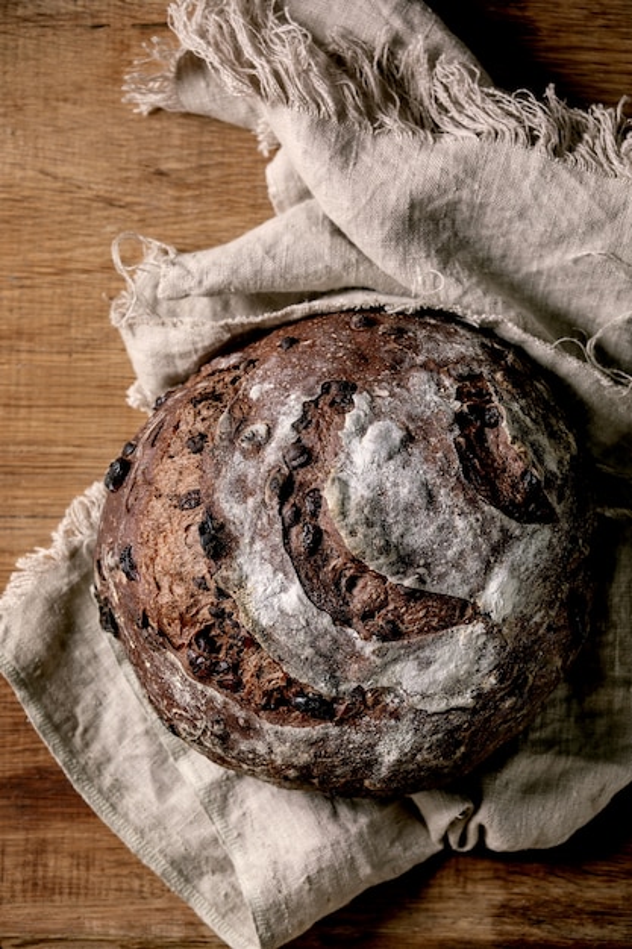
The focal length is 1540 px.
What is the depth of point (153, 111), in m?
0.823
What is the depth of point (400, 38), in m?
0.762
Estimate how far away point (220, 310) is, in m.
0.796
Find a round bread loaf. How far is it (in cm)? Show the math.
Position in the image: (350, 554)
Endpoints: (141, 681), (564, 422)
Apparent span = sqrt((564 - 141)^2 + (681 - 422)^2) = 496 px
Actual span ≈ 22.0 cm
Depth = focal length * actual span / apparent span = 1540 * 22.0 / 496 = 68.3 cm
